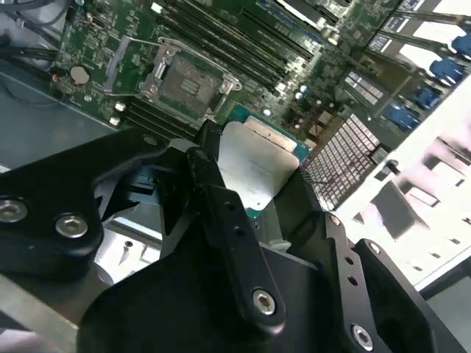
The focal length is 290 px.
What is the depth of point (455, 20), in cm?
20.8
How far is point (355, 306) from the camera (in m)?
0.077
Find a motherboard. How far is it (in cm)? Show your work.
Pixel: (164, 66)
Edge pixels: (53, 72), (348, 72)
Apparent size = 348 − 53 = 295 px
Real size ≈ 32.9 cm
Depth = focal length × real size / apparent size = 290 × 32.9 / 295 = 32.3 cm
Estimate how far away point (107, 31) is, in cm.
30.9
